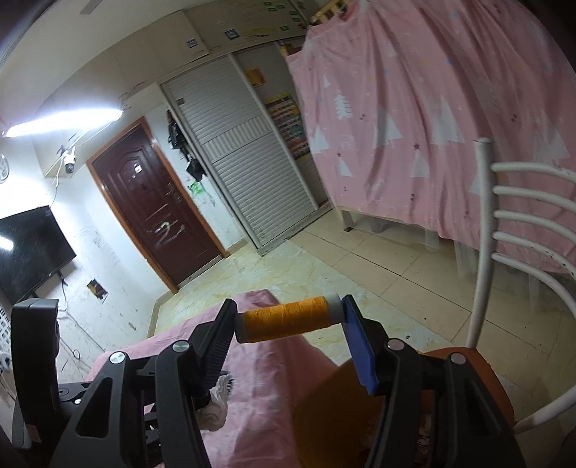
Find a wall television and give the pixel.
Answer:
(25, 249)

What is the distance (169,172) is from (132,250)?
1026mm

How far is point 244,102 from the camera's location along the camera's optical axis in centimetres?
185.7

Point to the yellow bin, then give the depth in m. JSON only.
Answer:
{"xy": [330, 411], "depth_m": 0.257}

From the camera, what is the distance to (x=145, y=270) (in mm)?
2341

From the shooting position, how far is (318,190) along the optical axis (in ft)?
7.828

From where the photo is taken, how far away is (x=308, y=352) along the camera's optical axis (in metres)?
0.292

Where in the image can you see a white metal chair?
(484, 246)

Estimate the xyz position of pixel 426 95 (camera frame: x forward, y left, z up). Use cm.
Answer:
(72.5, -61.9, 63.5)

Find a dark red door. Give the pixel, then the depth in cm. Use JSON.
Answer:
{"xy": [153, 201], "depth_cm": 227.6}

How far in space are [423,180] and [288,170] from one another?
1.432m

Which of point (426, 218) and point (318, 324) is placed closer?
point (318, 324)

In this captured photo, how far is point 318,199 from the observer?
94.78 inches

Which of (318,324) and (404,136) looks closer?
(318,324)

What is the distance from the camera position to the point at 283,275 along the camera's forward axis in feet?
5.855

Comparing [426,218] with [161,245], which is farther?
[161,245]

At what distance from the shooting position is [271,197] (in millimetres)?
2171

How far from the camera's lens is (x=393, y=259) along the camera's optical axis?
1.328m

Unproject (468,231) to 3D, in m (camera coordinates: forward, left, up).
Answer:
(0.770, -0.803, 0.027)

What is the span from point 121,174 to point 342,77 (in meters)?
2.457

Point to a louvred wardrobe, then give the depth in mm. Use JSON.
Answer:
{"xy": [242, 154], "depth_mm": 1965}

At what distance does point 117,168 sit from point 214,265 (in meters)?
1.722
